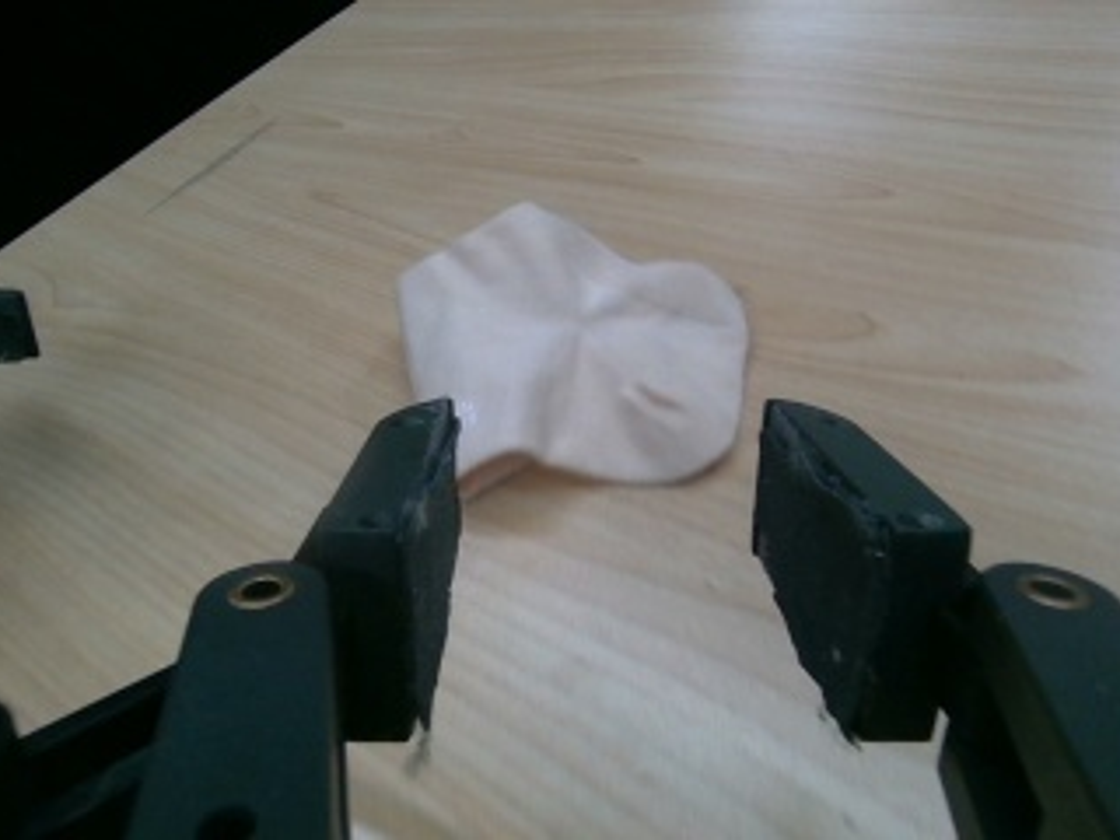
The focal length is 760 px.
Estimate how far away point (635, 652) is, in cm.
17.3
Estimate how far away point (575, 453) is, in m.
0.204
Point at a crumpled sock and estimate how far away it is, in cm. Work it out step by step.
Location: (579, 351)
Opposite edges: (409, 354), (748, 335)
Apparent size = sqrt((748 - 409)**2 + (354 - 335)**2) = 340 px
True size ~ 9.9 cm
Distance from the camera = focal length * true size / apparent size = 760 * 9.9 / 340 = 22.1 cm
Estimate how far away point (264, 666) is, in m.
0.061
